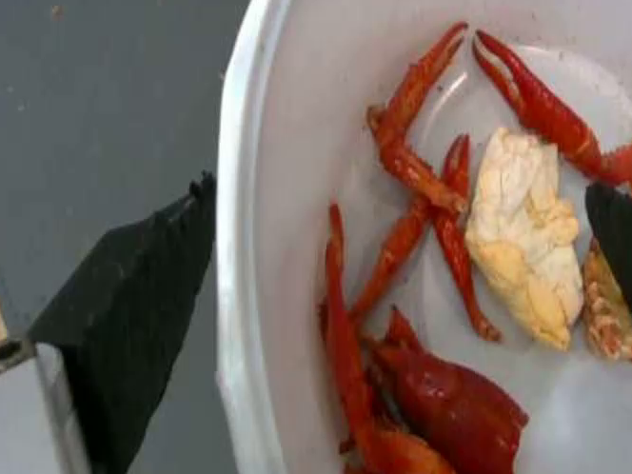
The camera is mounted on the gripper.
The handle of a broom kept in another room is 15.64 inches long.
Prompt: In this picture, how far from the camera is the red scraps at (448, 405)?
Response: 14.5 cm

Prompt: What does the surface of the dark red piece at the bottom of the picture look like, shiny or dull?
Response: Smooth and shiny

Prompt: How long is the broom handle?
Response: 15.64 inches

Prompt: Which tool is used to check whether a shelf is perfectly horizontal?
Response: A spirit level

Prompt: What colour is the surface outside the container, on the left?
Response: Dark grey

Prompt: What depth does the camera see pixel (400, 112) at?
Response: 18.4 cm

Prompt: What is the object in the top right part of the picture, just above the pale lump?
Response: It is a red crayfish claw.

